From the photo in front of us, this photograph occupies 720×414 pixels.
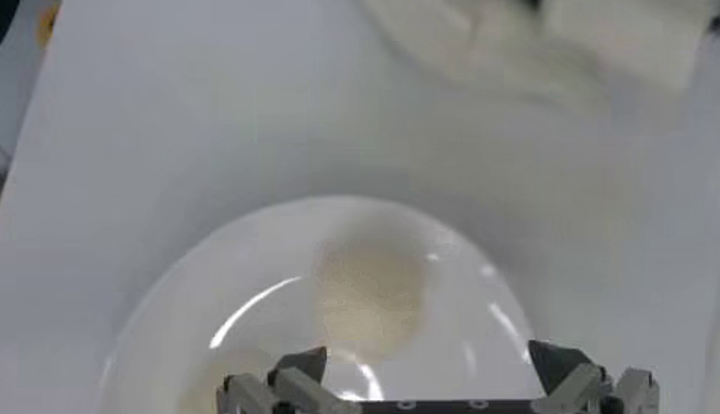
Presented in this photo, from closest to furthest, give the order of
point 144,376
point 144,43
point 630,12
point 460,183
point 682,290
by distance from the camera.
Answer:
1. point 630,12
2. point 144,376
3. point 144,43
4. point 460,183
5. point 682,290

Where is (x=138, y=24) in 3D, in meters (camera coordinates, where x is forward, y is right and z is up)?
(0.353, -0.146, 0.120)

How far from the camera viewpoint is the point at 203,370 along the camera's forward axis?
0.34m

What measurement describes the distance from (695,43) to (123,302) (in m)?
0.35

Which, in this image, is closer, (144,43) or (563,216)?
(144,43)

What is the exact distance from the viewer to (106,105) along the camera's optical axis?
13.59 inches

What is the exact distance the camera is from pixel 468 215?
0.40 metres

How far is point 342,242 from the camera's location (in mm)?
355

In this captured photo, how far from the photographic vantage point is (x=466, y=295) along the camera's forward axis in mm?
371

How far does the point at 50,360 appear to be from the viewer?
326 millimetres

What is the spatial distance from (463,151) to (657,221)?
201mm

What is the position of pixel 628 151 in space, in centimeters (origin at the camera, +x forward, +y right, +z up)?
(43.2, 24.2, 5.0)

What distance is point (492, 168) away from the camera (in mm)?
402

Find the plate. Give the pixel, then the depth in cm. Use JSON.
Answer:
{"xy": [194, 331], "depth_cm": 33.4}

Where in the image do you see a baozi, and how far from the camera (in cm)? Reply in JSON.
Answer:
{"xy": [369, 293], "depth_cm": 36.6}

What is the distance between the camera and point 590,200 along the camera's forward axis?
0.42m

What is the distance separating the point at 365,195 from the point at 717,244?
1.148ft

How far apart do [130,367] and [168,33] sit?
220 millimetres

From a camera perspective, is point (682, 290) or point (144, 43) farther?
point (682, 290)
